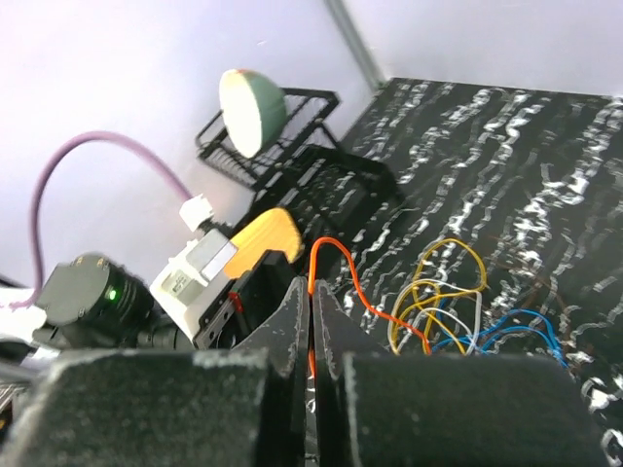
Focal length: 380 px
How much extra distance from the camera does point [300, 175] have compared with point [442, 141]?
a) 120 mm
b) 59 mm
c) 171 mm
d) 84 mm
c

Taking point [509, 21] as the closer one, how much farther is point [437, 116]?
a) 605 mm
b) 176 mm
c) 327 mm
b

Find the depth of point [346, 342].
a) 84 mm
b) 167 mm
a

which one closer to camera, point [227, 36] or point [515, 211]?
a) point [227, 36]
b) point [515, 211]
b

If you measured straight from point [346, 342] to point [442, 141] with a ruler, what would you get?
a) 751 mm
b) 408 mm
c) 222 mm
d) 121 mm
a

Distance, point [227, 36] to point [509, 21]?
a) 288 mm
b) 514 mm
b

